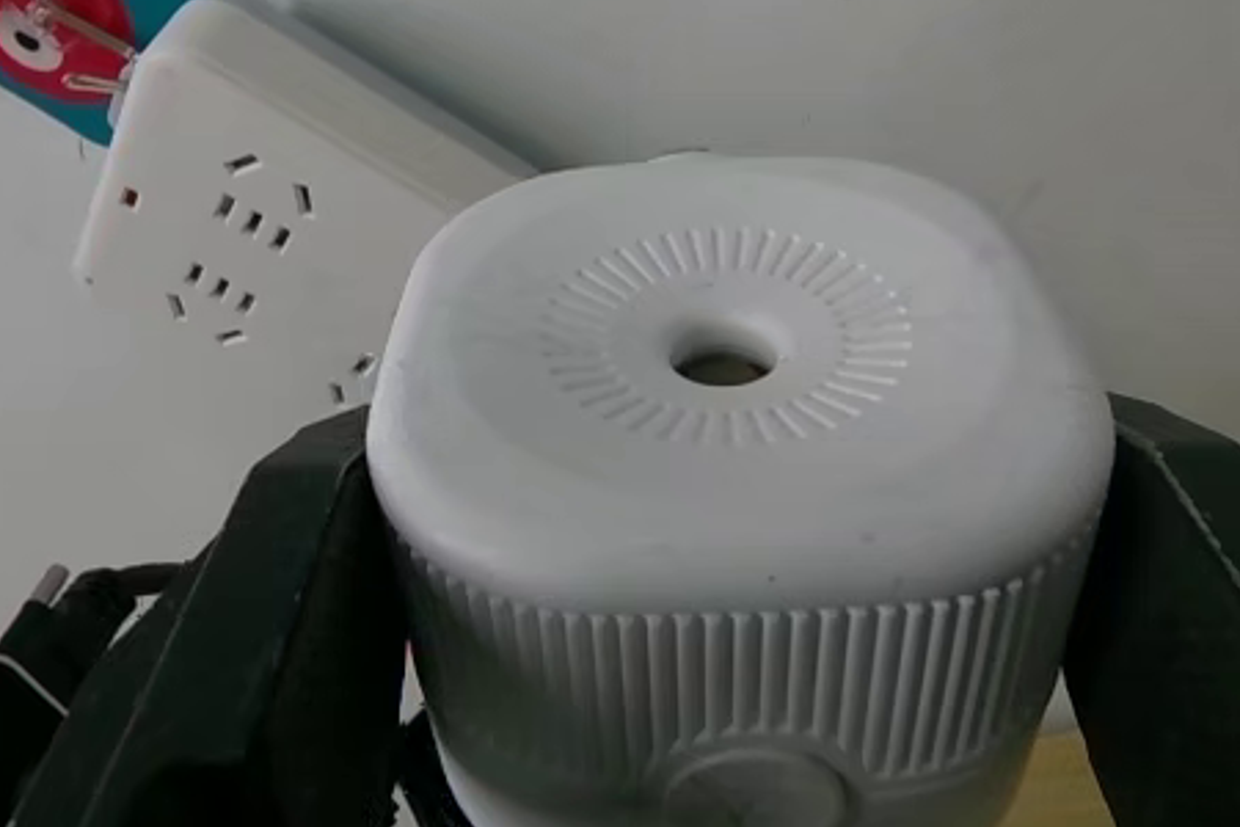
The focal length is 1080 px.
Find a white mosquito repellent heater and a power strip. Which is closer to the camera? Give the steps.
White mosquito repellent heater: at (739, 439), depth ≈ 7.8 cm
Power strip: at (279, 183), depth ≈ 21.3 cm
Compare the depths: 7.8 < 21.3
Answer: white mosquito repellent heater
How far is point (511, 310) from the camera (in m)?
0.091
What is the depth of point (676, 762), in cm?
7.7
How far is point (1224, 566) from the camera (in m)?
0.068
